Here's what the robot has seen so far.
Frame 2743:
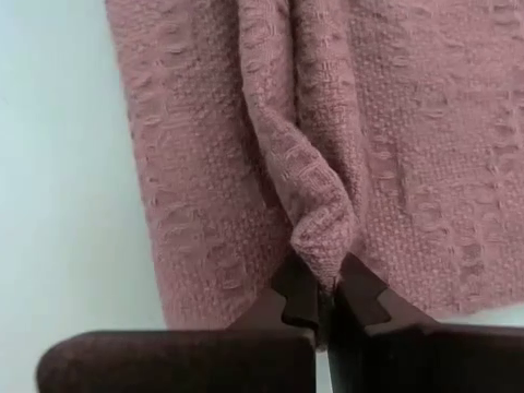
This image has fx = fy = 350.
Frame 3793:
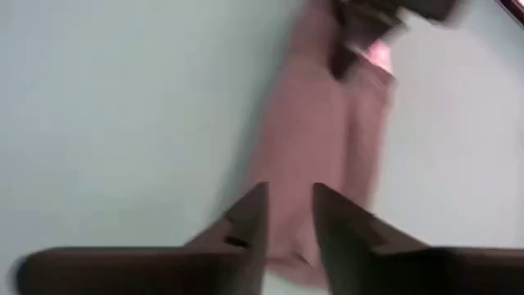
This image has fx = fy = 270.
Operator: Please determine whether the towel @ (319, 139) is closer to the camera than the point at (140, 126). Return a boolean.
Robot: false
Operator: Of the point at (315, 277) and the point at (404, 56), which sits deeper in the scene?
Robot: the point at (404, 56)
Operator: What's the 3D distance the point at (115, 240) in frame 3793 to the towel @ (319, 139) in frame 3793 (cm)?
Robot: 18.7 centimetres
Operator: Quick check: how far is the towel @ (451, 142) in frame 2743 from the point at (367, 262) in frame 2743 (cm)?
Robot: 5.2 centimetres
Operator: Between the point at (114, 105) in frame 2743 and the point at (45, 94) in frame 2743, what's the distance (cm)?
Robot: 2.5 centimetres
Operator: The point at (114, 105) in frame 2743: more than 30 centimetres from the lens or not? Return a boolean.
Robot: false
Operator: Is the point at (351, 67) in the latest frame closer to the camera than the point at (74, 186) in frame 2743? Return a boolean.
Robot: false
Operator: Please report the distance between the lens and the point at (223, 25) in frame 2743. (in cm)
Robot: 12.3 centimetres
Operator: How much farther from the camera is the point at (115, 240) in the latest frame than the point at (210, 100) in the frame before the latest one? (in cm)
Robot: 6.9 centimetres
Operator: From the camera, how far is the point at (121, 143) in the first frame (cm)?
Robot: 12.8 centimetres
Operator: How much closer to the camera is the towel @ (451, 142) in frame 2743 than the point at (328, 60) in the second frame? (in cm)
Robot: 14.5 centimetres
